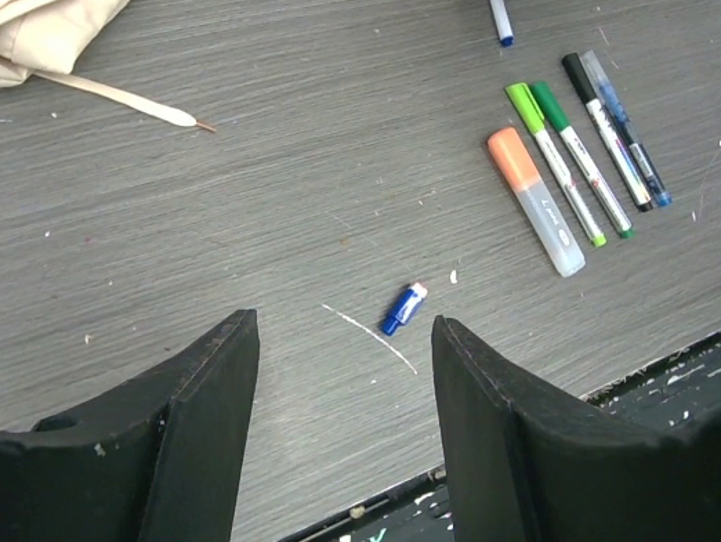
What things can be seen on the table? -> Pens and markers, a small blue and white item, and a cream fabric item with a cord
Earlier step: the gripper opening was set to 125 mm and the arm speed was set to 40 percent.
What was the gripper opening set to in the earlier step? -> 125 mm
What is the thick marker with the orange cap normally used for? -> It is normally used for marking or highlighting text on paper.
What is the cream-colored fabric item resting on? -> It is resting on the gray wood-grain tabletop.
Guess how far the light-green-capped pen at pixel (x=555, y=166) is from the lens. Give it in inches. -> 16.3 inches
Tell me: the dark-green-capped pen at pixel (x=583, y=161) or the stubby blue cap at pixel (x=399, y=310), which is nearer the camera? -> the stubby blue cap
